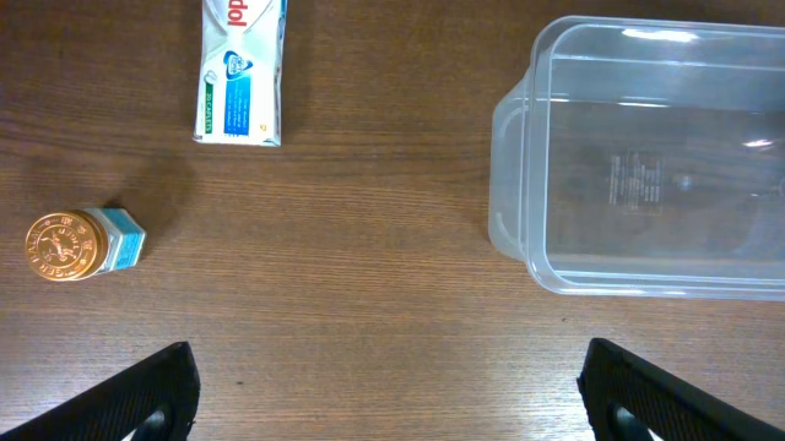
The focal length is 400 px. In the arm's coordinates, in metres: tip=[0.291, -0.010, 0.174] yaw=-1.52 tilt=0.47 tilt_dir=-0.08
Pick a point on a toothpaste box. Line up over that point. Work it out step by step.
Toothpaste box: pixel (238, 108)
Where the gripper would land: (375, 271)
Offset right in the picture ≈ -0.084 m
Offset up in the picture ≈ 0.103 m
Picture right, in the arm's axes = (cos(yaw), sin(yaw)) = (cos(-1.52), sin(-1.52)) = (0.051, -0.999)
Picture up, in the arm's axes = (-sin(yaw), cos(yaw)) = (0.999, 0.051)
Move = offset right × picture right + offset up × picture up = -0.084 × (0.051, -0.999) + 0.103 × (0.999, 0.051) = (0.099, 0.089) m
Target = tip + move = (0.291, -0.010) + (0.099, 0.089) = (0.390, 0.079) m
Length of the move = √(0.099² + 0.089²) = 0.133 m
Lined up to begin with (within 0.02 m)? 0.133 ≥ 0.02, so no
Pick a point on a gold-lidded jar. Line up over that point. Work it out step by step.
Gold-lidded jar: pixel (66, 243)
Where the gripper would land: (375, 271)
Offset right in the picture ≈ -0.169 m
Offset up in the picture ≈ 0.022 m
Picture right, in the arm's axes = (cos(yaw), sin(yaw)) = (cos(-1.52), sin(-1.52)) = (0.051, -0.999)
Picture up, in the arm's axes = (-sin(yaw), cos(yaw)) = (0.999, 0.051)
Move = offset right × picture right + offset up × picture up = -0.169 × (0.051, -0.999) + 0.022 × (0.999, 0.051) = (0.013, 0.170) m
Target = tip + move = (0.291, -0.010) + (0.013, 0.170) = (0.304, 0.160) m
Length of the move = √(0.013² + 0.170²) = 0.170 m
Lined up to begin with (within 0.02 m)? 0.170 ≥ 0.02, so no
